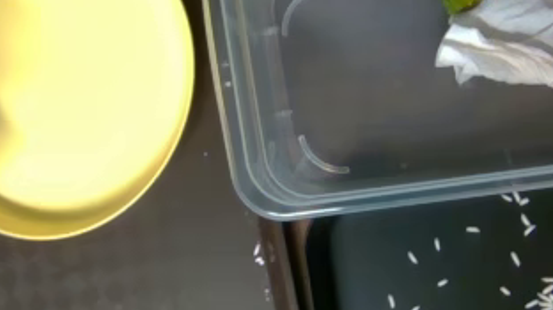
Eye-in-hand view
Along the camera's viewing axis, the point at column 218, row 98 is two hundred twenty-three millimetres out.
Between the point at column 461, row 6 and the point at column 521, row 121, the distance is sixty-four millimetres.
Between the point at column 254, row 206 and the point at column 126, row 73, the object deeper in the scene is the point at column 126, row 73.
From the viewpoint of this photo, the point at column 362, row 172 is three hundred seven millimetres away.
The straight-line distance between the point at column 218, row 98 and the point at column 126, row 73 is one hundred twenty-eight millimetres.
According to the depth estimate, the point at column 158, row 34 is three hundred twenty-seven millimetres from the camera.
